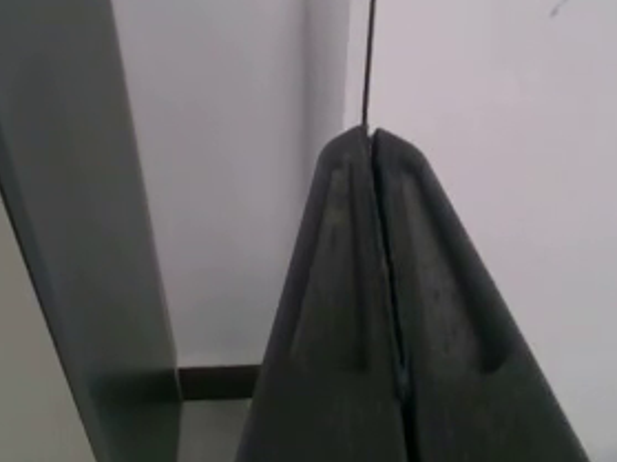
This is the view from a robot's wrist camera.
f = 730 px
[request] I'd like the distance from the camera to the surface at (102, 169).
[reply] Around 20.0 in
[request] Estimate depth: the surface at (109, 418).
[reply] Around 21.5 in
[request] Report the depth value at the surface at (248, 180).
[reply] Around 26.6 in
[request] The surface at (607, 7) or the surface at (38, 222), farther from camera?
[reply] The surface at (38, 222)
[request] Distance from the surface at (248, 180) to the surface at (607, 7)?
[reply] Around 16.9 in
